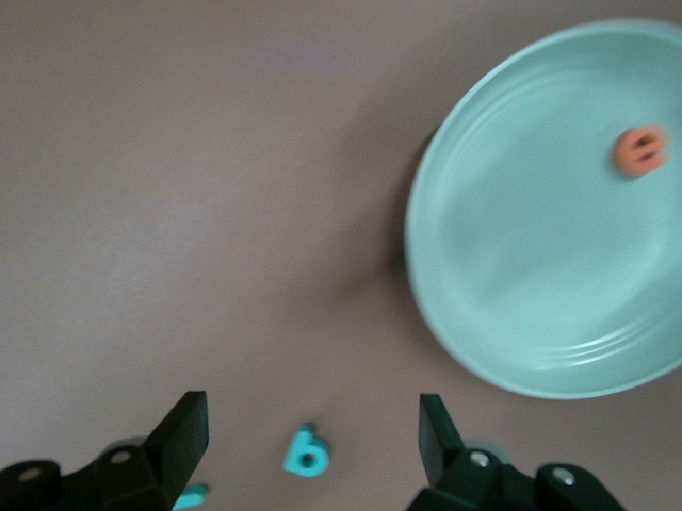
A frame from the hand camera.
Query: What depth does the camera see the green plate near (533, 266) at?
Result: Approximately 24.1 centimeters.
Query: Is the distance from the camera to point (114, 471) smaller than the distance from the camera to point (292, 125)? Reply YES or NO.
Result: YES.
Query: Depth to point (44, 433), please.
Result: Approximately 26.4 centimeters.
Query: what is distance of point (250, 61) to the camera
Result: Approximately 21.8 centimeters.
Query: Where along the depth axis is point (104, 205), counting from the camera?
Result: Approximately 23.3 centimeters.
